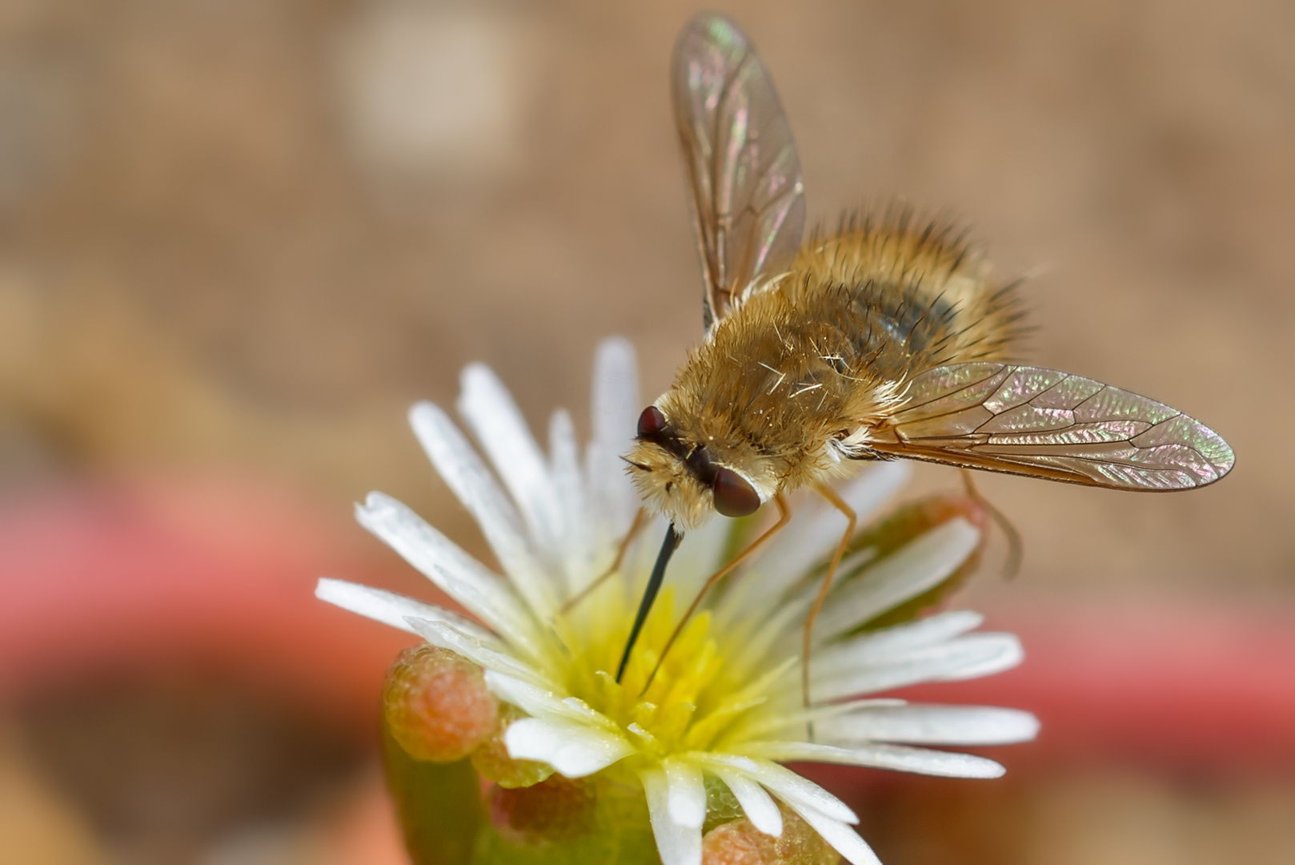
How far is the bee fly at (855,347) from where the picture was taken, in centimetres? 4.8
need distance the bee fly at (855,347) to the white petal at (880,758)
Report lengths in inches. 0.4
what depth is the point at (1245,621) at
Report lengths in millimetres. 66
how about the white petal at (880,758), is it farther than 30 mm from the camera yes
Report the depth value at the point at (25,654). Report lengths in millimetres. 59
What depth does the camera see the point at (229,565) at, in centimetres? 6.1
